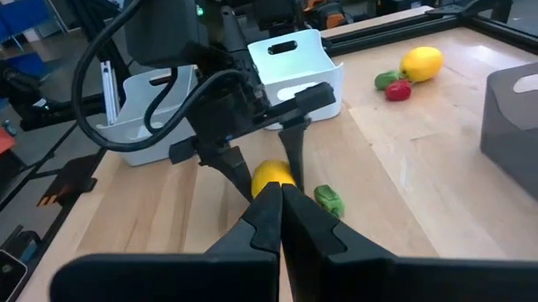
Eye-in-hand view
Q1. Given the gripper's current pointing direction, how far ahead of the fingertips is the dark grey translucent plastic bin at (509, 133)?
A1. The dark grey translucent plastic bin at (509, 133) is 15.8 cm ahead.

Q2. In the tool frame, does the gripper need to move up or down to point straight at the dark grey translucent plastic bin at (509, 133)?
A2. In gripper coordinates, pointing straight at the dark grey translucent plastic bin at (509, 133) requires the gripper to move down.

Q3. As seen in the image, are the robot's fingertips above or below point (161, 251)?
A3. The robot's fingertips appear above point (161, 251) in the image.

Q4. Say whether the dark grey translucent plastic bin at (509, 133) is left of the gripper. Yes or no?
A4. no

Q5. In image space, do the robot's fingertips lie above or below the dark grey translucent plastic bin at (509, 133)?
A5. The robot's fingertips appear below the dark grey translucent plastic bin at (509, 133) in the image.

